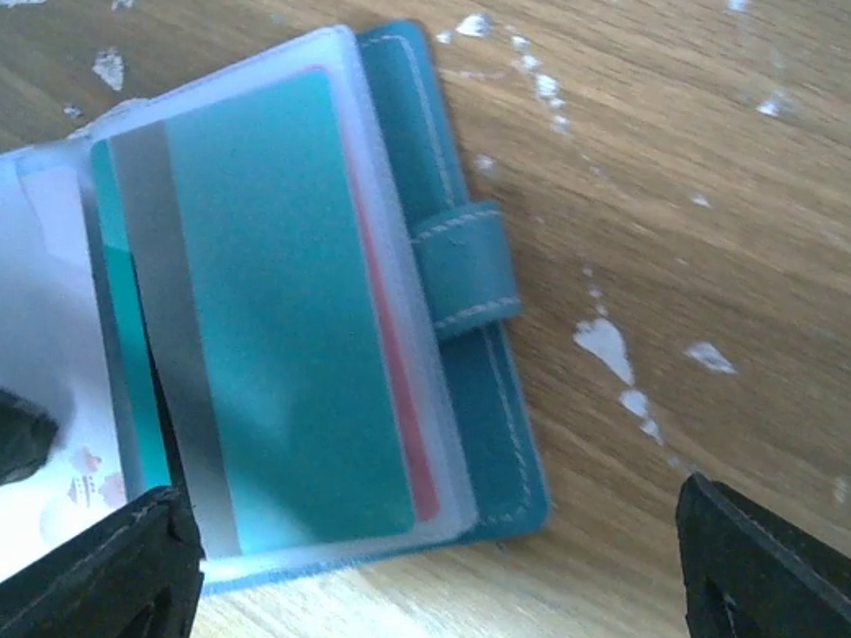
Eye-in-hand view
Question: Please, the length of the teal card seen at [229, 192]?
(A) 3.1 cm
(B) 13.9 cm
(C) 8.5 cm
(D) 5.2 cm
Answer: C

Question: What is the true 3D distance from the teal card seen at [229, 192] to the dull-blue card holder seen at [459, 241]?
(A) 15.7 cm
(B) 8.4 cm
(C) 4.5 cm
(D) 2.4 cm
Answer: C

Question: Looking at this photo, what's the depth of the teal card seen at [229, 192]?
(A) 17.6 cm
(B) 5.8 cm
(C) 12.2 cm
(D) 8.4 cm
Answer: C

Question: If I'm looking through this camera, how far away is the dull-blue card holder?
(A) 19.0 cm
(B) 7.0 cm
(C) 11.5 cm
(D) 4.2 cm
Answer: C

